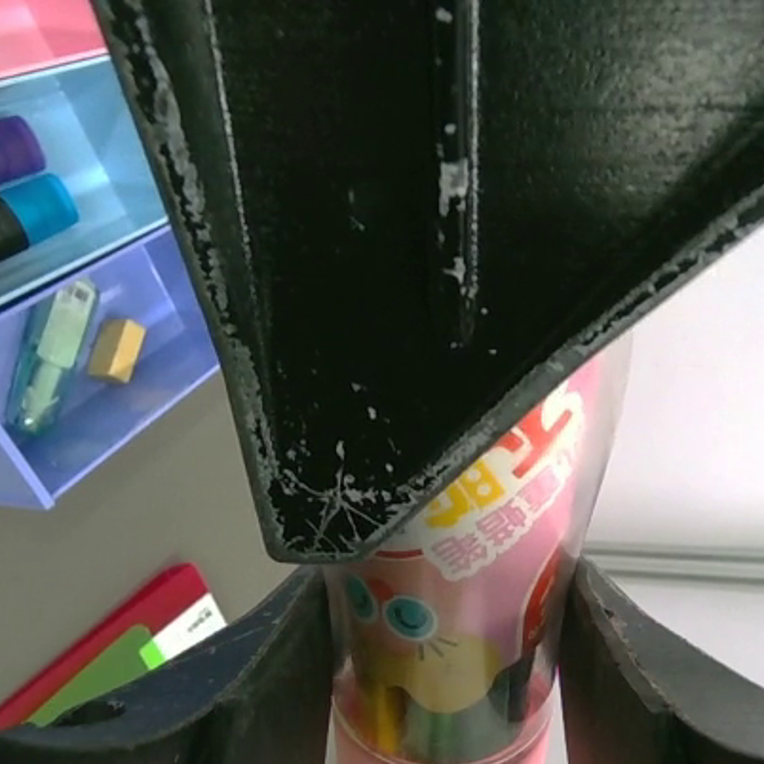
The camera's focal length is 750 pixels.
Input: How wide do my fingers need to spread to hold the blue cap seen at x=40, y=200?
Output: Side to side, the width of the blue cap seen at x=40, y=200 is about 28 millimetres.
